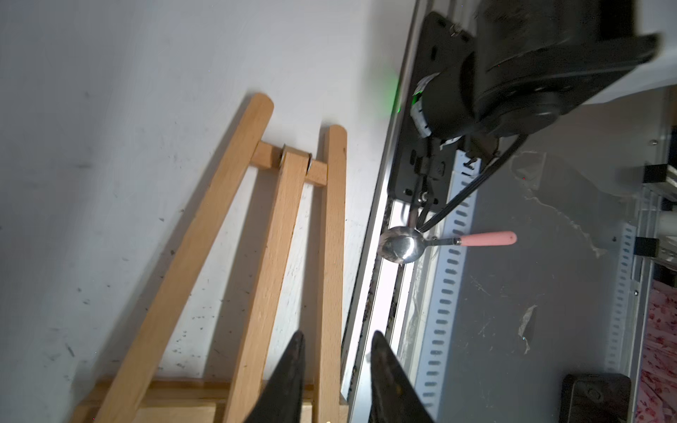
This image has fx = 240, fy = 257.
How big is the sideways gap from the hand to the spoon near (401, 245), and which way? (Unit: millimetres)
68 millimeters right, roughly.
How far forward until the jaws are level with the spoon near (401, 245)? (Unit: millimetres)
Around 143 millimeters forward.
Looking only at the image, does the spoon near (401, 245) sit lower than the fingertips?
No.
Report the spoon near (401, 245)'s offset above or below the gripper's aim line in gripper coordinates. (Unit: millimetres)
The gripper should go 59 millimeters down.
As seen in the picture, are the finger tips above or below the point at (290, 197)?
In the picture, the finger tips are below the point at (290, 197).
